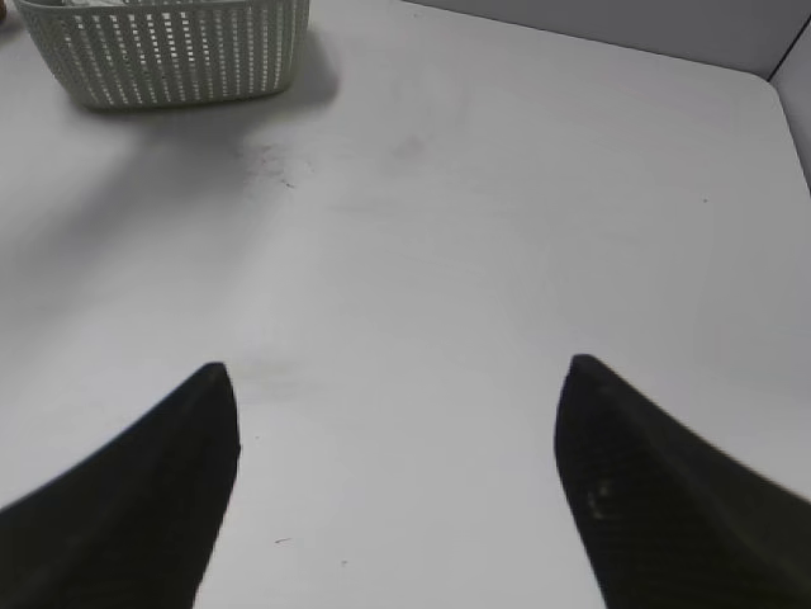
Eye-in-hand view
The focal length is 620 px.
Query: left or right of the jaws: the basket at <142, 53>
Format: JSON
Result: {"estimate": "left"}
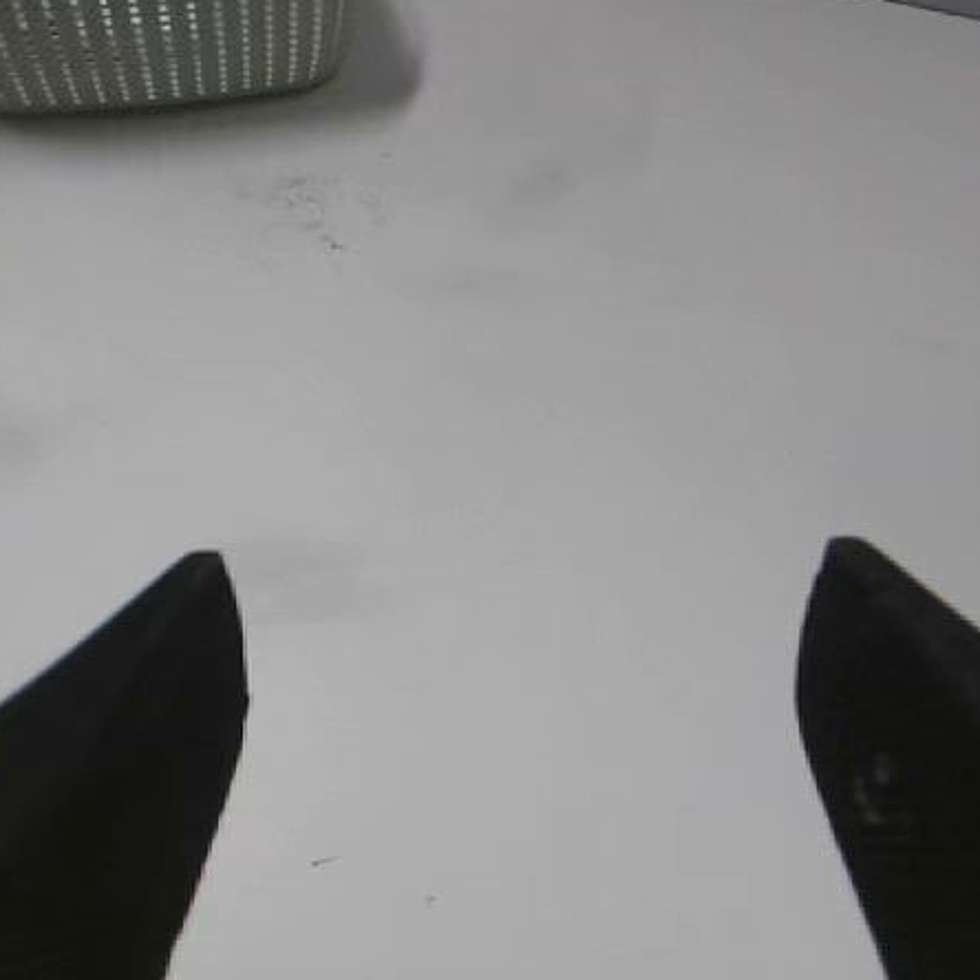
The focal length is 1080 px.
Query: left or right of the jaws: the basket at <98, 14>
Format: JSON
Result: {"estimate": "left"}
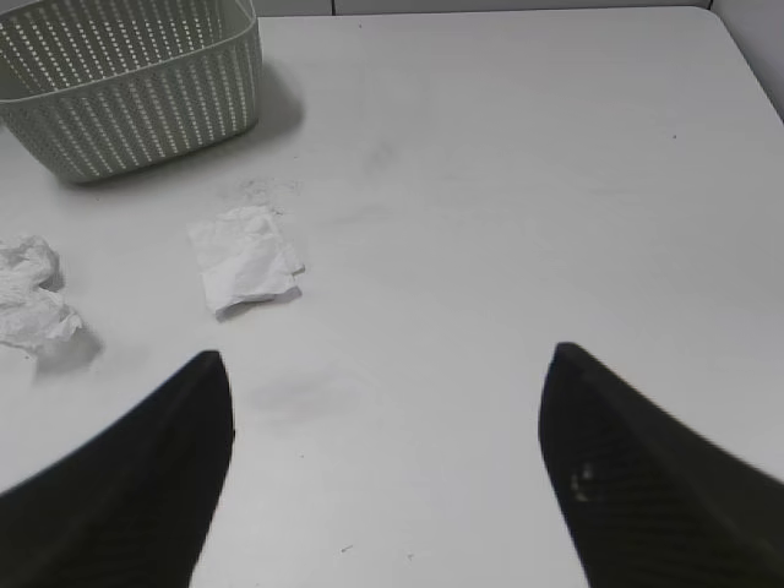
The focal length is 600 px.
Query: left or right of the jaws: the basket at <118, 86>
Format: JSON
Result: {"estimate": "left"}
